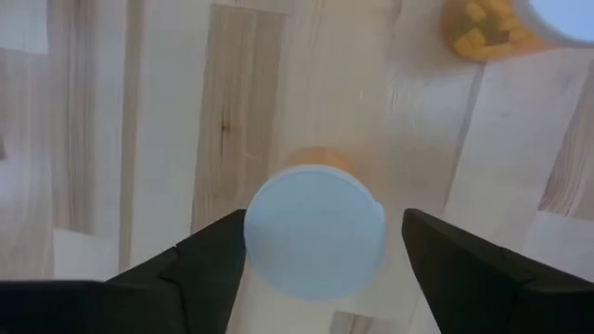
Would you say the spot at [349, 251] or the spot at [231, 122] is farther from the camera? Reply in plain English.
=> Seen from the camera, of the spot at [349, 251] and the spot at [231, 122] the further one is the spot at [231, 122].
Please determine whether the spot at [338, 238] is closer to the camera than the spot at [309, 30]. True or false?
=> true
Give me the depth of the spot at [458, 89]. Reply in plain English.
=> The distance from the camera to the spot at [458, 89] comes out to 14.2 centimetres.
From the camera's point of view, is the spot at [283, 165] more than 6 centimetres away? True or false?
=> true
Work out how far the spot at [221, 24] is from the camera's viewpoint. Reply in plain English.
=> The camera is separated from the spot at [221, 24] by 14.8 centimetres.
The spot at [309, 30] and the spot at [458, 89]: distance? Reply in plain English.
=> As the crow flies, the spot at [309, 30] to the spot at [458, 89] is 7.6 centimetres.
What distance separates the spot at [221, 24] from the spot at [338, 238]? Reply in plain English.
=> Going straight from the spot at [221, 24] to the spot at [338, 238] covers 11.9 centimetres.
